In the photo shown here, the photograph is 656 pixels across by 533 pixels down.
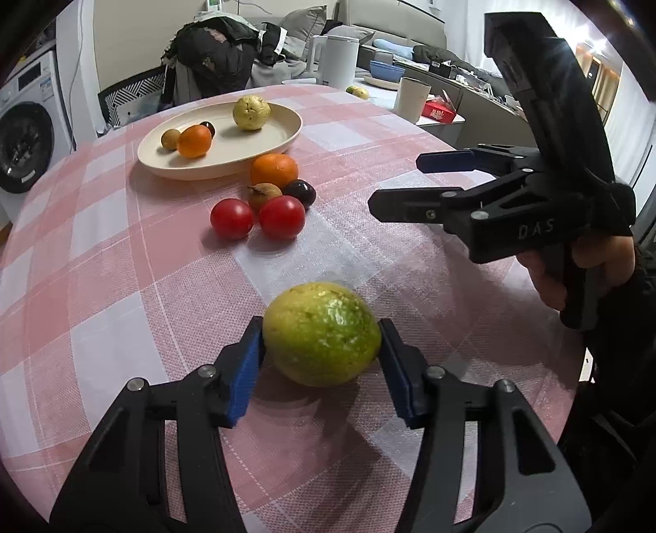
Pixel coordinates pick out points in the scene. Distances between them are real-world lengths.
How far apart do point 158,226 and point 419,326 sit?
9.95 inches

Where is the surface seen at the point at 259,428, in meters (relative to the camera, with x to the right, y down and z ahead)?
(-0.036, 0.101, 0.121)

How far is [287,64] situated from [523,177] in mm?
1802

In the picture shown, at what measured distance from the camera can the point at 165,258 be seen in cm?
19.0

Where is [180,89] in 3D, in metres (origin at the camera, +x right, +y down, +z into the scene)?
(-0.940, -1.121, 1.204)

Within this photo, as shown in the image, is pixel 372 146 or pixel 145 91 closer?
pixel 372 146

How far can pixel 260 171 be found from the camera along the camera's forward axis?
23.1 cm

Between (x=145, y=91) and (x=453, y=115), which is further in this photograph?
(x=145, y=91)

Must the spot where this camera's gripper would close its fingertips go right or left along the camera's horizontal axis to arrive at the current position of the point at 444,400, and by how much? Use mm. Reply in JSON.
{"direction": "right", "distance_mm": 37}

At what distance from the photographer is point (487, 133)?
3.351 ft

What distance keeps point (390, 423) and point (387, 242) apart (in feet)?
0.50

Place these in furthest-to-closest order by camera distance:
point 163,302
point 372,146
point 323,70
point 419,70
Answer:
point 419,70, point 323,70, point 372,146, point 163,302

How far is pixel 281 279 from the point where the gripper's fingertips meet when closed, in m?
0.07

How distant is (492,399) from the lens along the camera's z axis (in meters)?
0.06

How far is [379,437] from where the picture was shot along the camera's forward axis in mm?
122

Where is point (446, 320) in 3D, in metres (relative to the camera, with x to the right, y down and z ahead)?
(0.100, 0.050, 0.180)

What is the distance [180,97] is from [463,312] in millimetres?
1922

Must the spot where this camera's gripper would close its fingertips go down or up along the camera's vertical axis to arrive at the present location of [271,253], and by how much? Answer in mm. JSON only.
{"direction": "up", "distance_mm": 38}

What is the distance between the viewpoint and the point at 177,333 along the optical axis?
15.2cm

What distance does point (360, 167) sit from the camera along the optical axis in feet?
1.01

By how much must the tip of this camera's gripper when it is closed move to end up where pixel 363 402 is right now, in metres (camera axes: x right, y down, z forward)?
(0.026, 0.054, 0.006)

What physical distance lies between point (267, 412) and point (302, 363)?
6.6 cm

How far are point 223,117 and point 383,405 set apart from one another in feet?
1.51

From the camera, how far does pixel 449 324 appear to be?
0.583ft

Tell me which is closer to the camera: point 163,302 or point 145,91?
point 163,302

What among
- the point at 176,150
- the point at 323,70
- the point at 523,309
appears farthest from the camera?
the point at 323,70

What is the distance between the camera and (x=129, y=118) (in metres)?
1.50
